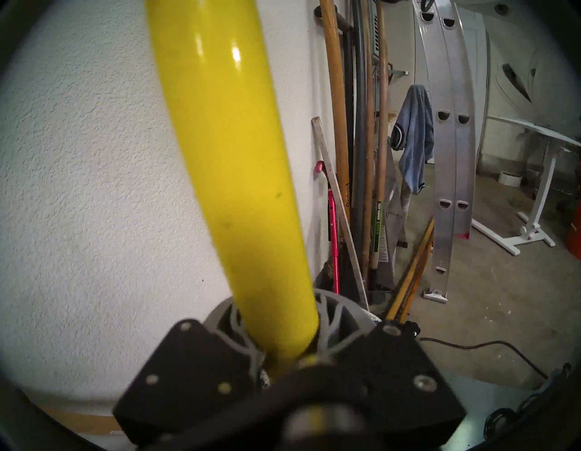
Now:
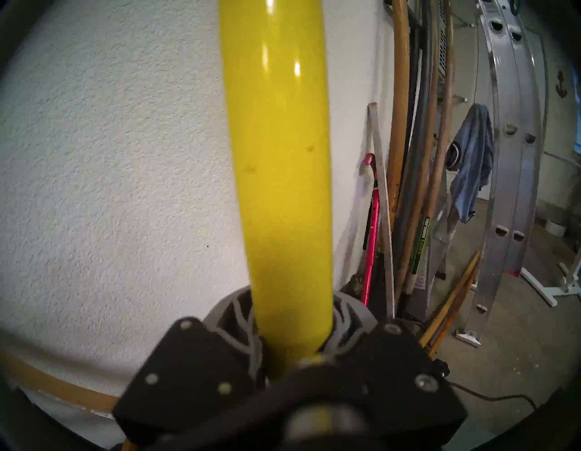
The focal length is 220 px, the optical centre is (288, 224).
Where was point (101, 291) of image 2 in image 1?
[133, 338]
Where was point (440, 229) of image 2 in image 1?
[395, 205]
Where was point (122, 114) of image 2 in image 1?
[121, 205]
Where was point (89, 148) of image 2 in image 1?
[102, 238]
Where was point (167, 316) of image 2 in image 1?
hidden
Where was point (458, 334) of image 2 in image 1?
[425, 294]
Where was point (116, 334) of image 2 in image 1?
hidden
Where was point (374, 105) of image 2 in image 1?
[317, 119]
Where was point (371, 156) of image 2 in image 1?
[321, 164]
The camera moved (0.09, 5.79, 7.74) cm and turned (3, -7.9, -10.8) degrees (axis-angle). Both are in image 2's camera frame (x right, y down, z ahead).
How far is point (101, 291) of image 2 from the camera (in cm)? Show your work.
In image 1: (133, 338)
Lens distortion: too large to triangulate
Depth ≈ 20.1 cm
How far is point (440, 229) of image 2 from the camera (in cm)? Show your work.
In image 1: (395, 205)
Lens distortion: too large to triangulate
Depth ≈ 95.4 cm
